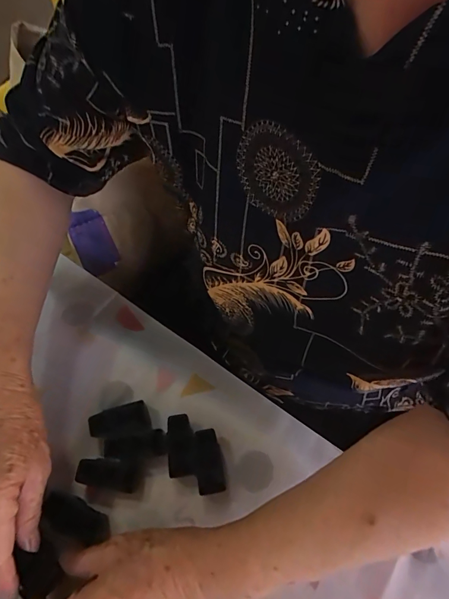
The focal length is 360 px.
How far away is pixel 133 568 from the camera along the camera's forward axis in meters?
0.247

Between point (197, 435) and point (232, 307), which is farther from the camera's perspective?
point (232, 307)

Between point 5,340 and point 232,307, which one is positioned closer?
point 5,340

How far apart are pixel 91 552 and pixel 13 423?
117 millimetres

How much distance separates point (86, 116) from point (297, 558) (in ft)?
1.126

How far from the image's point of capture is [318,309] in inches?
11.27

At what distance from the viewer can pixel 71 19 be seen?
240mm

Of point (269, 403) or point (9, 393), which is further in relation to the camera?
point (269, 403)

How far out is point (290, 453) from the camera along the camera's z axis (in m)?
0.331

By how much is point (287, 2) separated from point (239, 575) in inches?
12.70

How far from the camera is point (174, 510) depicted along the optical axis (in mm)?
309

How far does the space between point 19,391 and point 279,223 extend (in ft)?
0.770

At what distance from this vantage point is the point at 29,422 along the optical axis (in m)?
0.277

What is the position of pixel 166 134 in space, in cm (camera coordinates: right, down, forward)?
(-4.4, -12.7, 27.9)

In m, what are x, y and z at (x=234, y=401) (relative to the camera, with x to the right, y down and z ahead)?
(0.010, 0.100, 0.356)

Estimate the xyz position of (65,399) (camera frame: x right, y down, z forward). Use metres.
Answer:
(-0.151, 0.095, 0.346)

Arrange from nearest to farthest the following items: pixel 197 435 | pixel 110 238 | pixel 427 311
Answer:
pixel 427 311 → pixel 197 435 → pixel 110 238

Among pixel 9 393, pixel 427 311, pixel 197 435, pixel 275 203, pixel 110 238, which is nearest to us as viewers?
pixel 427 311

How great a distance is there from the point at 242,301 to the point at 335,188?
6.24 inches

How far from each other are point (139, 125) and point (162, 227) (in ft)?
0.761

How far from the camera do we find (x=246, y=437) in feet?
1.105

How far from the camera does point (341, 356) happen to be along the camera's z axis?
1.014 feet

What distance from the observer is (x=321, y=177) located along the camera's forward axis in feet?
0.688
